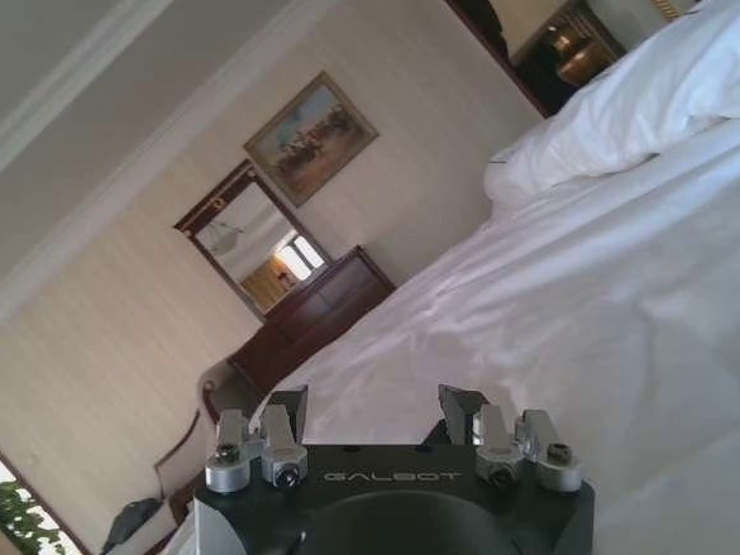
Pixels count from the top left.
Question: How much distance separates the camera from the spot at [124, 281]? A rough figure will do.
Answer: I'd estimate 369 cm.

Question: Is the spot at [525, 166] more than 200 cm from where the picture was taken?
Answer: No.

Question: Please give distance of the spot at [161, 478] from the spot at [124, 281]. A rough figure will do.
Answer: About 153 cm.

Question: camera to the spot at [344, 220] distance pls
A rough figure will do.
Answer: It's roughly 362 cm from the lens.

